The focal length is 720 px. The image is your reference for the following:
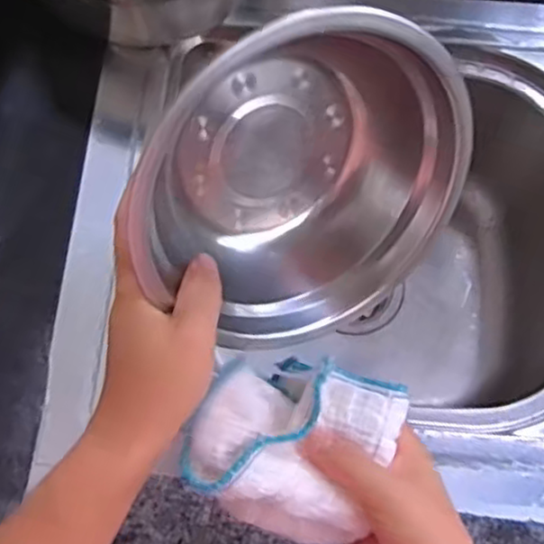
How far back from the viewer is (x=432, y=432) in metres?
0.546

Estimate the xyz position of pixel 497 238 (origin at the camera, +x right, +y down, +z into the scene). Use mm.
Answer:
(236, -35, 754)

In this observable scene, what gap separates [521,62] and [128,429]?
512 millimetres

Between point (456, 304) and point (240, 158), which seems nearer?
point (240, 158)

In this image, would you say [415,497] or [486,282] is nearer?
[415,497]

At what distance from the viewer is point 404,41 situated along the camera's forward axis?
0.346 meters

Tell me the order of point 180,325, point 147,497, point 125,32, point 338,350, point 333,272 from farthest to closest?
point 338,350, point 125,32, point 147,497, point 333,272, point 180,325

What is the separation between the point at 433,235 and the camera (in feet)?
1.372

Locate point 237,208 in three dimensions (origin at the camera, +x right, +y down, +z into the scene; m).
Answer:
(-0.020, -0.037, 0.420)

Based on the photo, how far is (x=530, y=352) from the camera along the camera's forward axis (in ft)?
2.206

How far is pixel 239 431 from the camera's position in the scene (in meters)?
0.400

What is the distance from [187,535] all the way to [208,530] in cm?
1.5

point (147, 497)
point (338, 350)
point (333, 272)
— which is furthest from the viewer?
point (338, 350)

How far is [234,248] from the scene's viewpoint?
39.0 cm

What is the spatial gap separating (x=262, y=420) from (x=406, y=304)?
0.407 m

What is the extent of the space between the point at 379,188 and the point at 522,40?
33.8 centimetres

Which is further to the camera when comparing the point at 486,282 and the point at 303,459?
the point at 486,282

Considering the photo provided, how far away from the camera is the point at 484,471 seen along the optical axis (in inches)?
21.11

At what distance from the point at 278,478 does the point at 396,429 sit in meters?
0.074

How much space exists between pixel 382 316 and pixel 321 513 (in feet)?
1.293

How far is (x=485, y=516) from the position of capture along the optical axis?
20.72 inches

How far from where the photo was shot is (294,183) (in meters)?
0.430

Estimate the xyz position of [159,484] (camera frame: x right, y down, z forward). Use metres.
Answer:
(-0.082, 0.155, 0.532)
